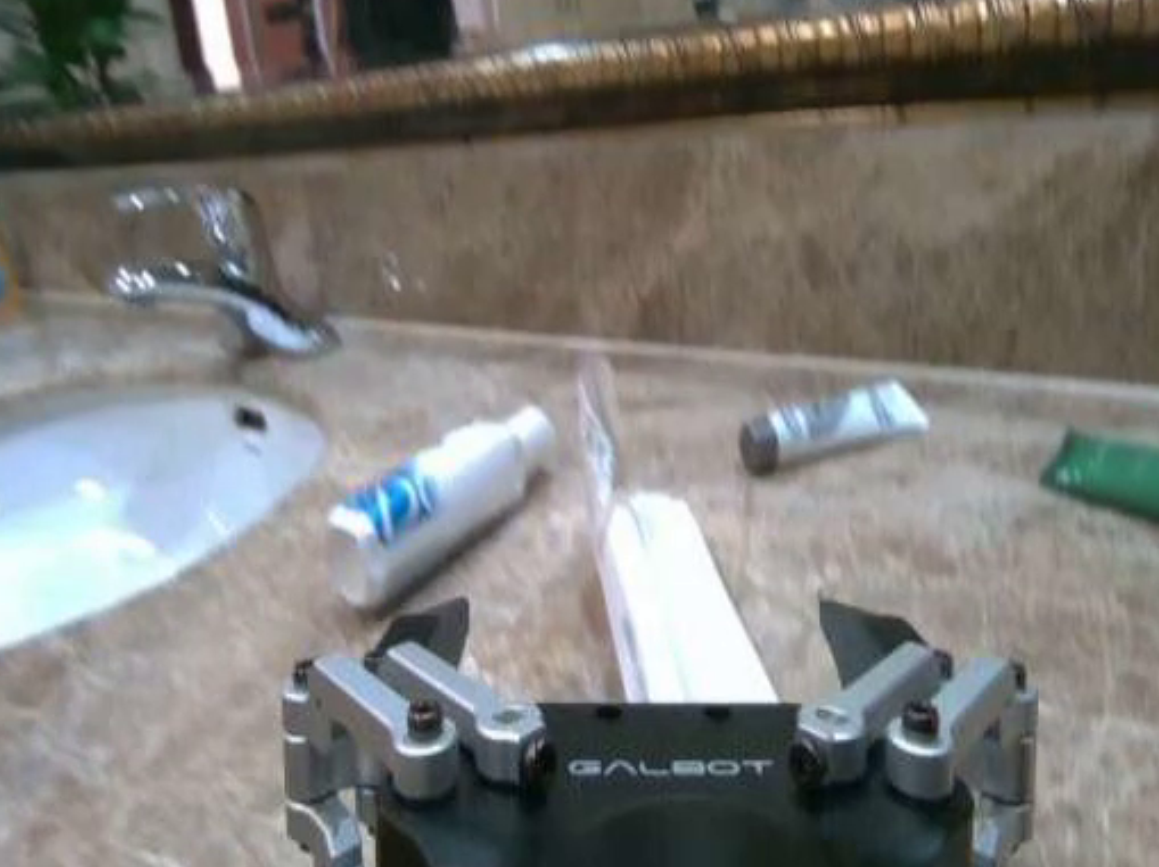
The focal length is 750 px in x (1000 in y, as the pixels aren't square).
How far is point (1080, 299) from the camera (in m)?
0.45
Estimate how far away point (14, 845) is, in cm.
26.5
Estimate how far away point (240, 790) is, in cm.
27.4
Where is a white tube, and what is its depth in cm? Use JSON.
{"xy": [415, 515], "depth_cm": 34.9}
